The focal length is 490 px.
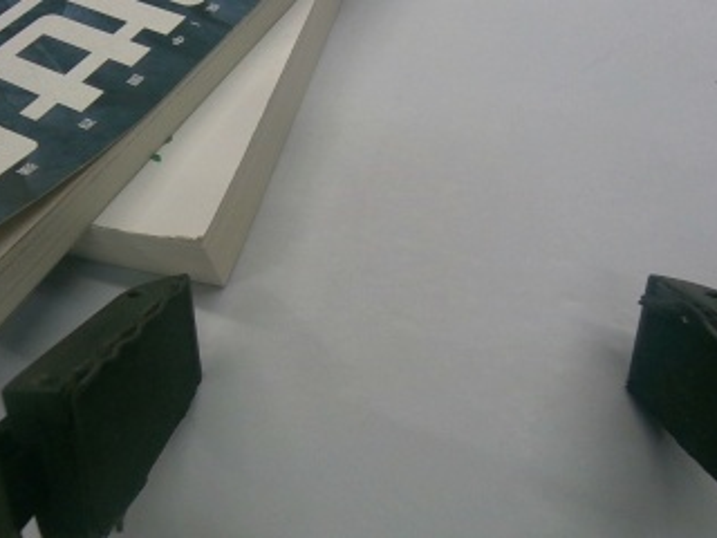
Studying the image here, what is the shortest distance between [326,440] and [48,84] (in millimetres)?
93

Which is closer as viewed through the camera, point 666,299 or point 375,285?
point 666,299

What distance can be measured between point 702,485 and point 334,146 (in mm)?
107

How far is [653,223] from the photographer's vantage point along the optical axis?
0.113m

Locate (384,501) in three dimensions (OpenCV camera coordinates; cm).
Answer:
(0.5, 4.2, 8.7)

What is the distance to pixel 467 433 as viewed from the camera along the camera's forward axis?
0.092 metres

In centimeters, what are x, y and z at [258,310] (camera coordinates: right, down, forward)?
(-2.1, 0.9, 10.5)

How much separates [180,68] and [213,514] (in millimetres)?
89

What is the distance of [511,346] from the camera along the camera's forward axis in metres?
0.100

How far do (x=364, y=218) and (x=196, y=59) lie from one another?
5.1 centimetres

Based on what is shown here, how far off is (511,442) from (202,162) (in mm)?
83

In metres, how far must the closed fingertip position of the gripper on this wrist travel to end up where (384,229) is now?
0.017

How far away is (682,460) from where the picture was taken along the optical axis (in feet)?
0.290

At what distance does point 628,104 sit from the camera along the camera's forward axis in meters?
0.132

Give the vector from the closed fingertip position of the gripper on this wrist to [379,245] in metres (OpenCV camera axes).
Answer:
(-0.007, -0.012, 0.000)

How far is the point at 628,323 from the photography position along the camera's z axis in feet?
0.333

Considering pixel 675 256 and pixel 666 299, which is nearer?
pixel 666 299

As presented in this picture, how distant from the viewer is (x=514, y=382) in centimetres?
9.6

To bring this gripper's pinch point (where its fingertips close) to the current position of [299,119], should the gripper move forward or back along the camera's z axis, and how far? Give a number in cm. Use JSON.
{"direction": "forward", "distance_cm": 1.9}

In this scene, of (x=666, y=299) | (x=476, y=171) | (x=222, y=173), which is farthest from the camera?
(x=476, y=171)

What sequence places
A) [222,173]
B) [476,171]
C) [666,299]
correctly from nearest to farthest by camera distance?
[666,299] < [222,173] < [476,171]

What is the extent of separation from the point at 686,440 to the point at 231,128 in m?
0.101

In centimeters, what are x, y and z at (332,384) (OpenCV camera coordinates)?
(-0.5, 2.3, 9.7)

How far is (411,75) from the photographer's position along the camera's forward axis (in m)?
0.139

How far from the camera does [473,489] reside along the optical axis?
87 millimetres

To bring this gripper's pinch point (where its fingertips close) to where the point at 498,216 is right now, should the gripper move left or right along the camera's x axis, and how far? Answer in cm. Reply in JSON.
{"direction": "right", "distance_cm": 2.2}

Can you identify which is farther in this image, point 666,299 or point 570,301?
point 570,301
